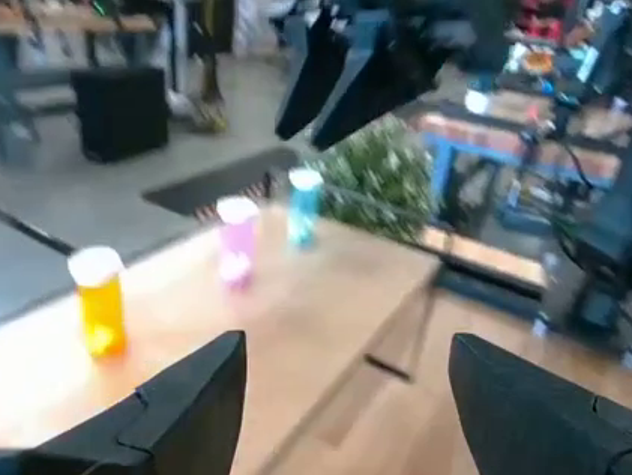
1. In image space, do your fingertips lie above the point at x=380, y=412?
yes
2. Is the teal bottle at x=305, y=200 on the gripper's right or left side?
left
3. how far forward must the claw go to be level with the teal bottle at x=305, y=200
about 32.6 cm
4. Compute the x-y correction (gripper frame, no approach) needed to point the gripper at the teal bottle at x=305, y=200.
left 1.9 cm, then down 3.2 cm
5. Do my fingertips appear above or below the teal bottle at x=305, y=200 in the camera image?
below
